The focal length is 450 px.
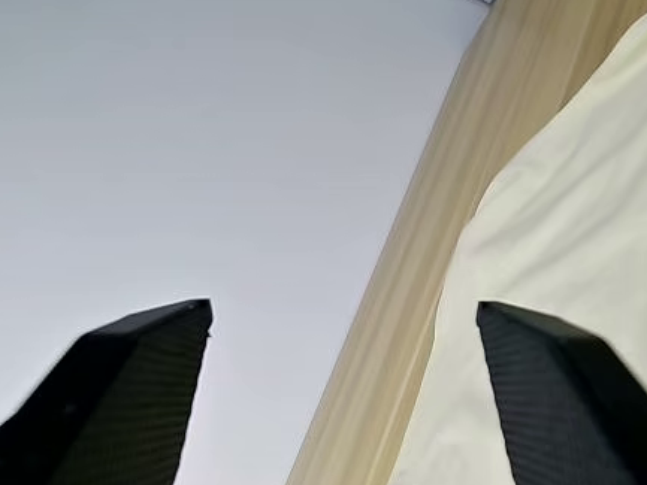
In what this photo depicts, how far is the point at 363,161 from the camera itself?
2.489ft

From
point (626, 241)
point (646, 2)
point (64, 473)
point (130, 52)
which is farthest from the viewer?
point (130, 52)

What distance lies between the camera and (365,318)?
26.37 inches

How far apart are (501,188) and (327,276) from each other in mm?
386

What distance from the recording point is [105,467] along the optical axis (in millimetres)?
61

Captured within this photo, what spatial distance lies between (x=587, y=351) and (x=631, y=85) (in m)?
0.276

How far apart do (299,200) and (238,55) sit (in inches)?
10.56

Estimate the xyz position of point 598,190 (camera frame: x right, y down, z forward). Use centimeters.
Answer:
(15.7, -3.0, 25.5)

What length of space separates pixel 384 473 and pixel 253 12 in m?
0.741

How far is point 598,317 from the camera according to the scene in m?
0.218

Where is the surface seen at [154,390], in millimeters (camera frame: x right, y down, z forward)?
(-28, 25, 75)

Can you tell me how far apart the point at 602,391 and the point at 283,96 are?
0.759 metres

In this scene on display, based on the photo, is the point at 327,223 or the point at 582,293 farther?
the point at 327,223

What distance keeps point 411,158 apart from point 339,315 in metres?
0.294

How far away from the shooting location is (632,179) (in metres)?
0.235

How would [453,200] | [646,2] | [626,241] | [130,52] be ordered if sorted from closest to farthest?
[626,241]
[646,2]
[453,200]
[130,52]

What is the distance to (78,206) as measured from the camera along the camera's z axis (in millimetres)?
695

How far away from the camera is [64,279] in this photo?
673mm

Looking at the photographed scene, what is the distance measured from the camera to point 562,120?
32.4 cm

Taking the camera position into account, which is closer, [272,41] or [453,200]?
[453,200]

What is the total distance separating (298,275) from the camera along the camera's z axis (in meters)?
0.707

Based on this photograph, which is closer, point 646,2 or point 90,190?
point 646,2

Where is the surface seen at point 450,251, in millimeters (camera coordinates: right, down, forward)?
(135, 10, 476)
